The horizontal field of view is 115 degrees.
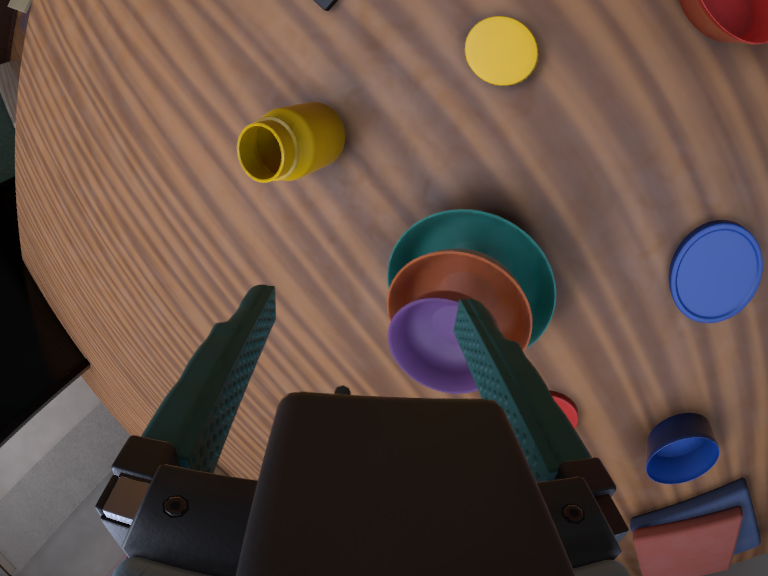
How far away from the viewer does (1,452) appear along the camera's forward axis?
2564 millimetres

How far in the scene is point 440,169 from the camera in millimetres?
321

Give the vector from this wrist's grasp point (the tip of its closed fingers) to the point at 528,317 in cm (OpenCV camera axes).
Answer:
(11.2, 1.2, 9.3)

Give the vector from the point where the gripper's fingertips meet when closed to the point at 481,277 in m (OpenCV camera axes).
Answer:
(0.086, -0.018, 0.130)

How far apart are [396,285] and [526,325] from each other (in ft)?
0.344

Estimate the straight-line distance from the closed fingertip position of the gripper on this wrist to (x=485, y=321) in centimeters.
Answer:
5.2

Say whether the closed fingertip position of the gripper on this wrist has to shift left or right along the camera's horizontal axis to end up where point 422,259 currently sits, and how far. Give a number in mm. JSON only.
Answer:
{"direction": "right", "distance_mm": 35}

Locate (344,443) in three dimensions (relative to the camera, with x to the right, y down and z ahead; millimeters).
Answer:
(-4, 18, 41)

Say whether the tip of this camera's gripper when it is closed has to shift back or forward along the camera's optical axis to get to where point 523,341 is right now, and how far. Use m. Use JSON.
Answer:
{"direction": "forward", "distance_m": 0.108}

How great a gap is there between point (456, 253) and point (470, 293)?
0.062 metres

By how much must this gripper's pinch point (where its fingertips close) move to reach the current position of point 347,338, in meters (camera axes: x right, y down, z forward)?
(-0.038, 0.054, 0.306)

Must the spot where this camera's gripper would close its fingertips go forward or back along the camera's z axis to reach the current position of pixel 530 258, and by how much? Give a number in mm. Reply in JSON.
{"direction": "forward", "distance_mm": 144}

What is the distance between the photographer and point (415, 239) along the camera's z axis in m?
0.338

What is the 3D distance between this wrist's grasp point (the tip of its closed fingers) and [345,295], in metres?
0.273

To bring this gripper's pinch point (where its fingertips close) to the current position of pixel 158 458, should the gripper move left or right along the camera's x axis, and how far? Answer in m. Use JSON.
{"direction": "left", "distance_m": 0.039}

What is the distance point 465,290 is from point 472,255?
6.0 centimetres

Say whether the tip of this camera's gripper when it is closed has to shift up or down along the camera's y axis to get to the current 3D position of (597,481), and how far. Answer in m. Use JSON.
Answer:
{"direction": "down", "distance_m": 0.035}

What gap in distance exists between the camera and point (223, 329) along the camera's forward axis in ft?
0.397

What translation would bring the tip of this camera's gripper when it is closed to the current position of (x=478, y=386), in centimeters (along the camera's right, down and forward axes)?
(4.1, 2.6, -3.7)

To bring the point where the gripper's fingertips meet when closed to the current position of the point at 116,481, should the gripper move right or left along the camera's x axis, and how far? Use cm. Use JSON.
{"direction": "left", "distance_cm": 4.6}
